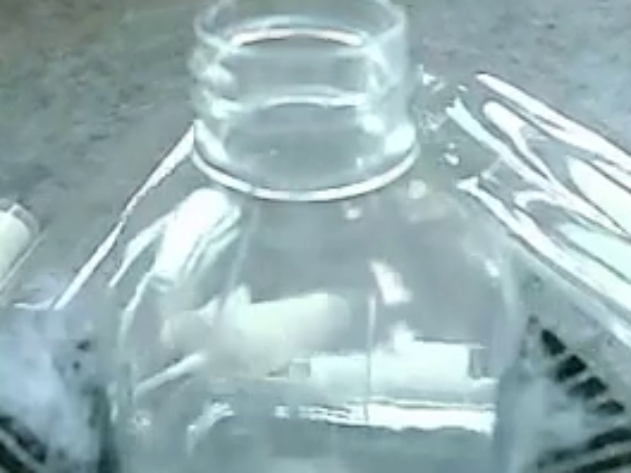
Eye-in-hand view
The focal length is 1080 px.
Q: Guess how far the point at (53, 419) is from the lens. Answer in centimetres.
A: 11.2
Q: What distance separates the point at (550, 44) from the point at (577, 80)? Answer in centimetres.
A: 2.2
Q: In this image, is the point at (75, 10) over 100cm away from the camera?
A: Nope
Q: Is the point at (582, 302) nearer the camera than the point at (20, 101), or is it the reverse?
A: point at (582, 302)
Q: I'm checking: the point at (577, 80) further than 80cm from the camera?
A: Nope
Q: Estimate the distance between the camera and the point at (156, 175). Answer in centimetres.
A: 32.8
Q: What's the as-the-crow-flies distance from the point at (20, 101) to the point at (582, 302)? Answer in centimetres.
A: 19.1
Q: Is the point at (550, 44) out past 20cm from the camera?
A: Yep
